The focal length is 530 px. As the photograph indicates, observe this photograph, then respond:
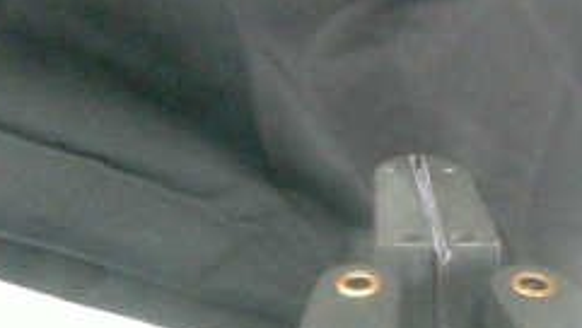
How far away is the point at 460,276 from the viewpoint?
2.82 inches

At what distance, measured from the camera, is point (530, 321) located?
0.189ft

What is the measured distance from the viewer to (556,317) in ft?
0.19

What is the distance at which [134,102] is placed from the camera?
0.11 meters
